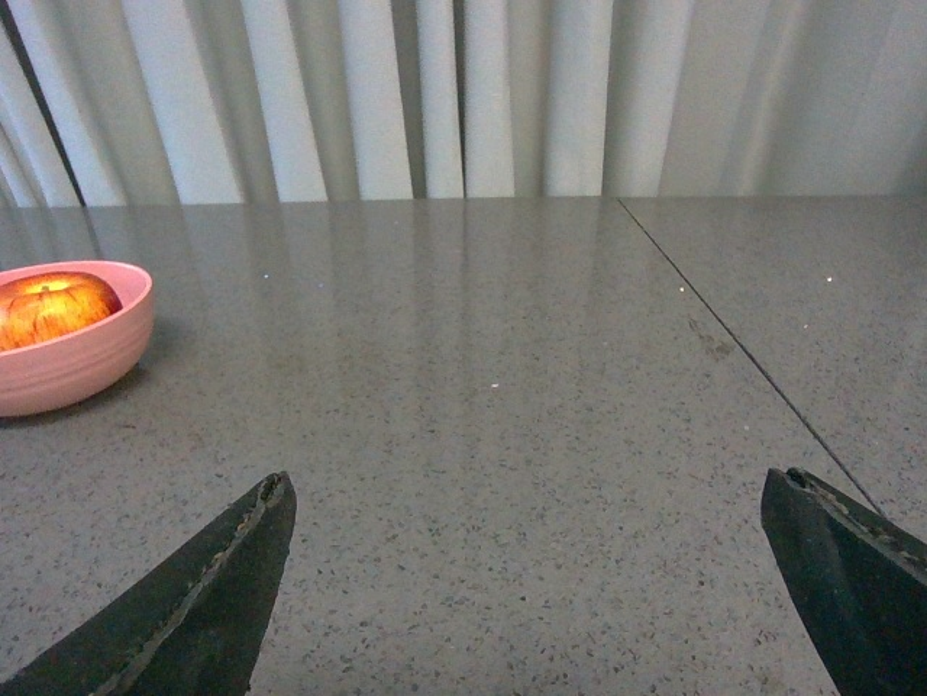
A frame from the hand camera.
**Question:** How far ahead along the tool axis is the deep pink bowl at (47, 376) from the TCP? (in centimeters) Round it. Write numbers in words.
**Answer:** Seventeen centimetres.

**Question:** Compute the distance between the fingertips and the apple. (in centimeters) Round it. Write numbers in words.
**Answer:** Thirty-two centimetres.

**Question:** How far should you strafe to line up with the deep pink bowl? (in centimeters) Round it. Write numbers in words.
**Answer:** Left by twenty-two centimetres.

